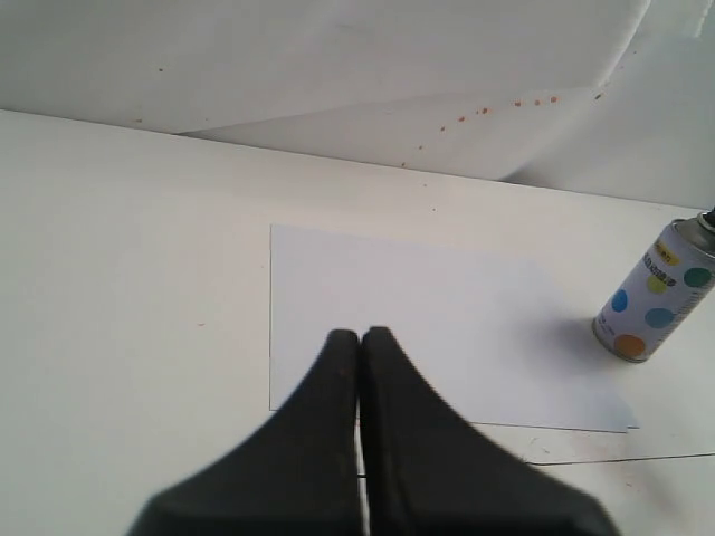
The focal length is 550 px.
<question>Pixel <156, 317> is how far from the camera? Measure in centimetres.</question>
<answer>42.1 centimetres</answer>
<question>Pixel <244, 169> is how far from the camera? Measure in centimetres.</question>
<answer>60.9 centimetres</answer>
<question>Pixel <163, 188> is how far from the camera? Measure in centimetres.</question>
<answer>54.4 centimetres</answer>
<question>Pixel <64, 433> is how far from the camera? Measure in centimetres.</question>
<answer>33.7 centimetres</answer>
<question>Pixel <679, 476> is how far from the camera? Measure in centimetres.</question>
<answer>44.6 centimetres</answer>
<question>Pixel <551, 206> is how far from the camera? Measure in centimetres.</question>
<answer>74.9 centimetres</answer>
